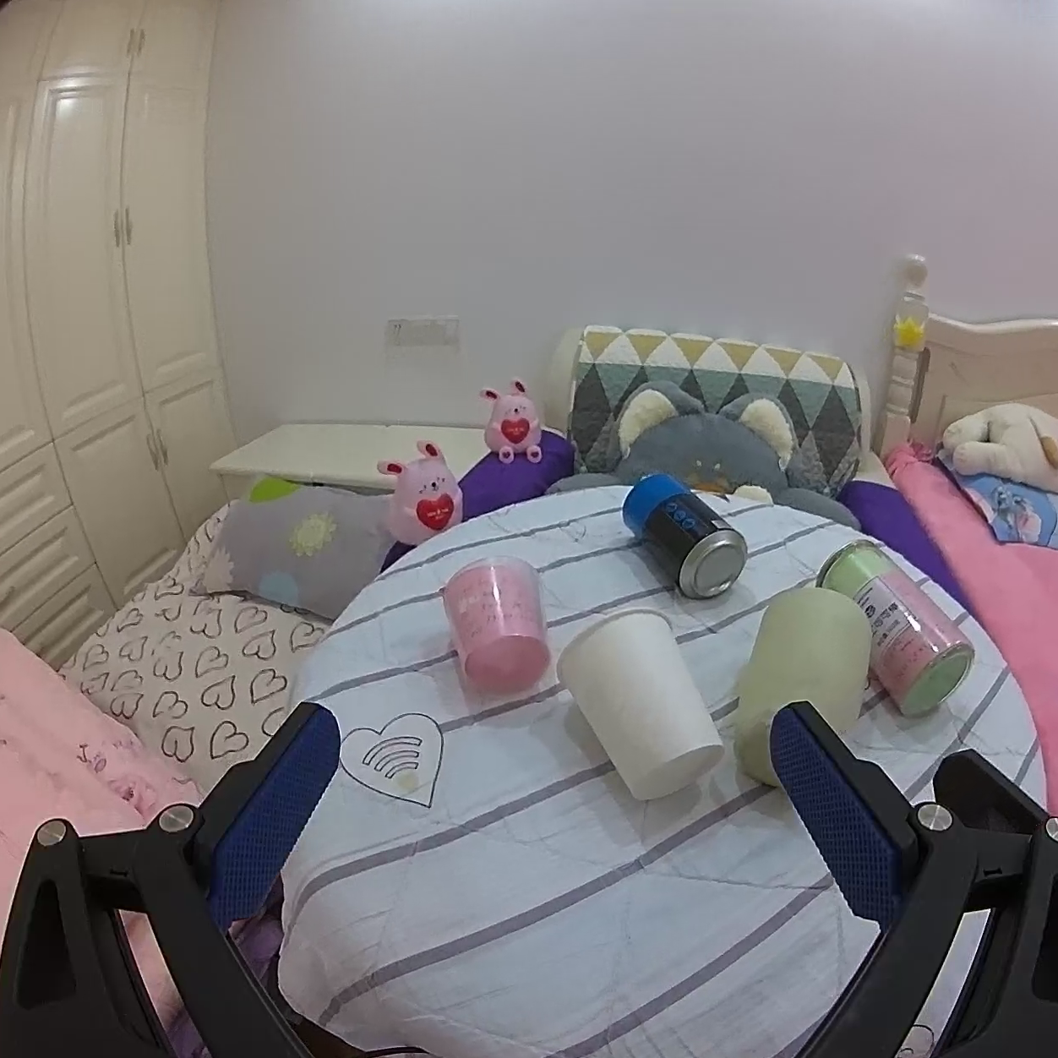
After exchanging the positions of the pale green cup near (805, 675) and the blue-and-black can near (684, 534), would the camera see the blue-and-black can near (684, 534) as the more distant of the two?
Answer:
no
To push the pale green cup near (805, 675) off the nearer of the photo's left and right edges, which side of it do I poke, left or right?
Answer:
left
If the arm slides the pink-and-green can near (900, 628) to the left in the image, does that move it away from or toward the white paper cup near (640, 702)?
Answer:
toward
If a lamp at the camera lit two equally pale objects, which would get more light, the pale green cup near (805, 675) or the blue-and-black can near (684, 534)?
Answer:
the pale green cup
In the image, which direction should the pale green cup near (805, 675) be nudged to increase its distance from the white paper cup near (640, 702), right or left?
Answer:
right
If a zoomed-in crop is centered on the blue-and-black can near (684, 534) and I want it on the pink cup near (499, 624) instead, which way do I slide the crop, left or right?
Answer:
left
